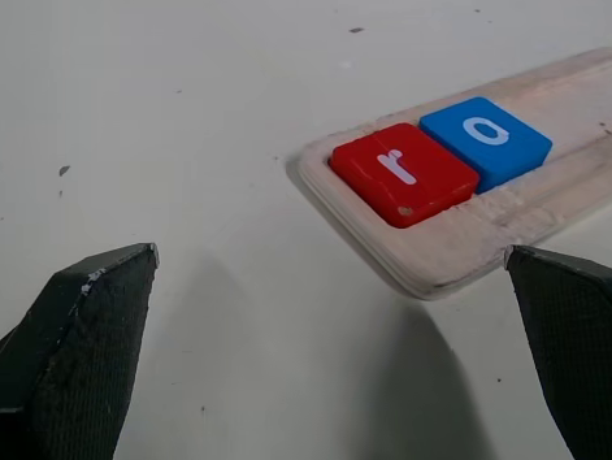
<question>Work out how far the red block seen at <404, 170> is from the camera's viewpoint. (Unit: cm) A rough figure will do. Return JSON.</question>
<answer>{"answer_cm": 15}</answer>
<question>From the viewpoint of this shot, is the wooden tray seen at <546, 203> under 30 cm away? Return JSON.</question>
<answer>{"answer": true}</answer>
<question>How far does the blue block seen at <485, 140> lie from the point of view of this shot? (Unit: cm) A rough figure will do. Return JSON.</question>
<answer>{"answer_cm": 16}</answer>
